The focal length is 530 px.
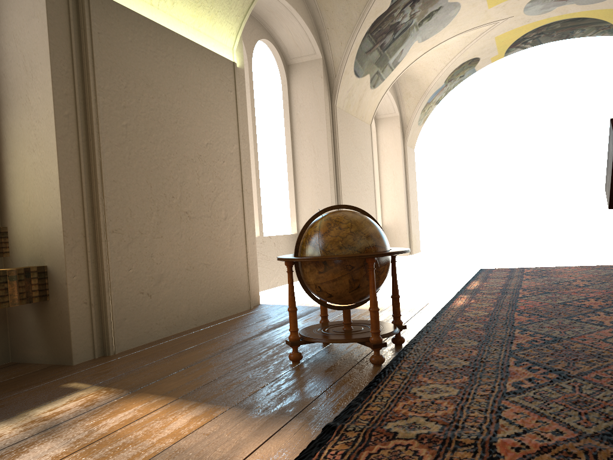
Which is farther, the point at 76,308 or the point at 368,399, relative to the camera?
the point at 76,308

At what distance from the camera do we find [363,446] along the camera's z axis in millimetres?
2888

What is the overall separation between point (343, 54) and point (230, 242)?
6441mm

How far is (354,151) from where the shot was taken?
1417 cm

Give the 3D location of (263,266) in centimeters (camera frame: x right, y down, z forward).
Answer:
(-90, 54, 1122)

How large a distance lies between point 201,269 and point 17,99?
307 centimetres

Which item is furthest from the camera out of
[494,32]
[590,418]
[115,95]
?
[494,32]

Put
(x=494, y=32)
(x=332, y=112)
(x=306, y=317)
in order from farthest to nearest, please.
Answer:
(x=494, y=32) → (x=332, y=112) → (x=306, y=317)

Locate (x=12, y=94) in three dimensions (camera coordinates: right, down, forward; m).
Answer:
(-3.08, -1.53, 5.56)

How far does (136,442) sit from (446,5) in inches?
544

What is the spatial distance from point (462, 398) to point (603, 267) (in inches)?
361

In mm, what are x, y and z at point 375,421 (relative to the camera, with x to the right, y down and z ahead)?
(423, 1105, 3246)

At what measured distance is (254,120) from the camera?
1116cm

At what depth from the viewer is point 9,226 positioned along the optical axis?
5.67 metres

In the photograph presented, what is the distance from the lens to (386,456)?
274cm

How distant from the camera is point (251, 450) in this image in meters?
2.99

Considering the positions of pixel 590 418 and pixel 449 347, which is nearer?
pixel 590 418

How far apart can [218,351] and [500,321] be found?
3.21 metres

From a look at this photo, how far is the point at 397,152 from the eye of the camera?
65.1 ft

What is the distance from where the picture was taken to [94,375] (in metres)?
4.92

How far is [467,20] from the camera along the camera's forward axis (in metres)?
15.4

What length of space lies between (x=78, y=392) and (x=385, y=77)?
1291 centimetres

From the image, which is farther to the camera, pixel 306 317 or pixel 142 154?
pixel 306 317
